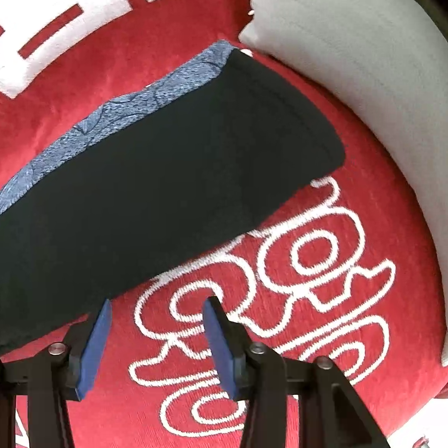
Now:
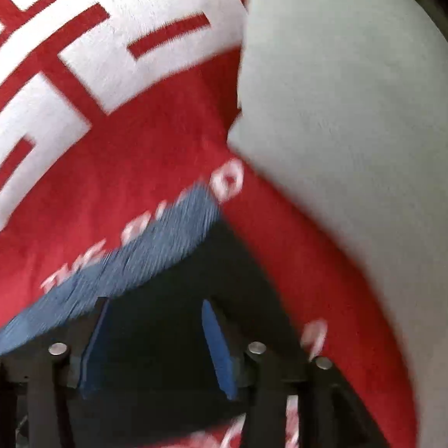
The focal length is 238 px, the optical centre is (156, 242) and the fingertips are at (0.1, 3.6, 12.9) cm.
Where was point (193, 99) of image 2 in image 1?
[215, 6]
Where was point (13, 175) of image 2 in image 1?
[55, 35]
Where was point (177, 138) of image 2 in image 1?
[198, 31]
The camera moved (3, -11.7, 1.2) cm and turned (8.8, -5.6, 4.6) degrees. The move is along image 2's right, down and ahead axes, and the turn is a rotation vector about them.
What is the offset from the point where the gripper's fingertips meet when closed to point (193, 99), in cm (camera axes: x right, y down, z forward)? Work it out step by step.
In image 1: (215, 6)
Lens distortion: too large to triangulate
Depth ≈ 17.5 cm
Right of the camera ≈ 3.1 cm
Down from the camera ≈ -12.3 cm
From the fingertips = (right, down, depth) - fingertips = (3.1, -12.3, 17.5) - (0.1, 3.6, 12.9) = (3.0, -15.9, 4.6) cm
Between the fingers? no
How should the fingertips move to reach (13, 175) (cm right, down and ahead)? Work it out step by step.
In image 1: (55, 35)
Lens distortion: too large to triangulate
Depth ≈ 18.6 cm
Right of the camera ≈ -13.4 cm
Down from the camera ≈ -6.3 cm
From the fingertips = (right, down, depth) - fingertips = (-13.4, -6.3, 18.6) - (0.1, 3.6, 12.9) = (-13.5, -9.9, 5.7) cm
Between the fingers? no
